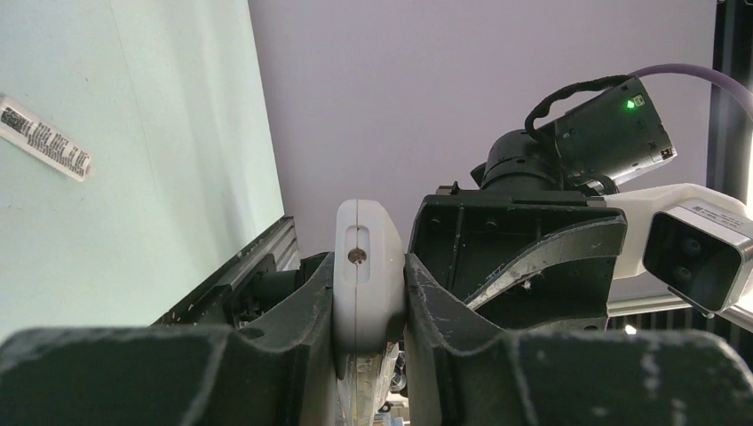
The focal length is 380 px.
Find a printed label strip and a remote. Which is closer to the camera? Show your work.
Printed label strip: at (45, 137), depth: about 22.7 cm
Remote: at (368, 267), depth: about 10.2 cm
Depths: 10.2 < 22.7
Closer: remote
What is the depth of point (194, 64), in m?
0.450
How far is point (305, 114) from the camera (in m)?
0.776
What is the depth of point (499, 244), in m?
0.196
